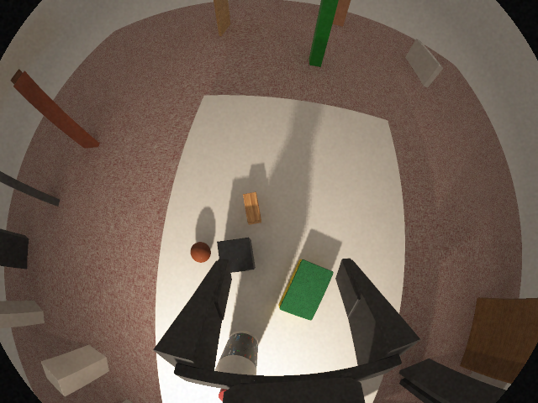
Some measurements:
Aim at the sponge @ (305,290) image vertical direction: down
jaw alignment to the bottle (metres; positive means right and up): -0.06, -0.22
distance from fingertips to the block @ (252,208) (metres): 0.26
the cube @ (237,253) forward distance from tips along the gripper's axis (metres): 0.16
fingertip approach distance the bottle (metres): 0.01
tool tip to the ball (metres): 0.27
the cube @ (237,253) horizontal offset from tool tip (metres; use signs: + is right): -0.07
